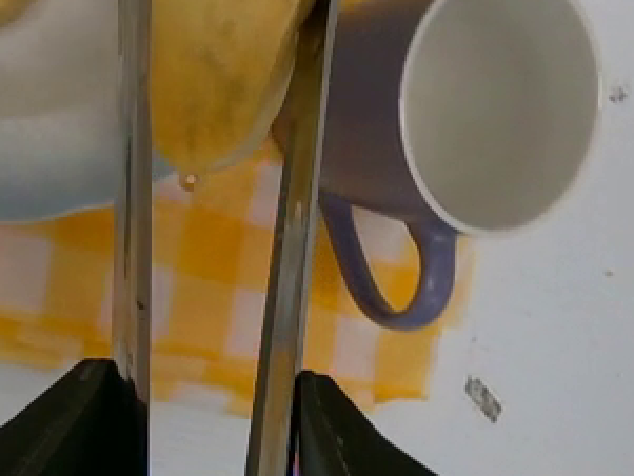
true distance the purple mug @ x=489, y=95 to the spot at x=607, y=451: 262 millimeters.
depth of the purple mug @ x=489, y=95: 295 millimeters.
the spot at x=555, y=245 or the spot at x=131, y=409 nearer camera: The spot at x=131, y=409.
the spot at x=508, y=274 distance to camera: 411 millimeters.
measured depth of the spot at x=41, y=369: 290 millimeters.
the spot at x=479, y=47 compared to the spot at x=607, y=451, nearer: The spot at x=479, y=47.
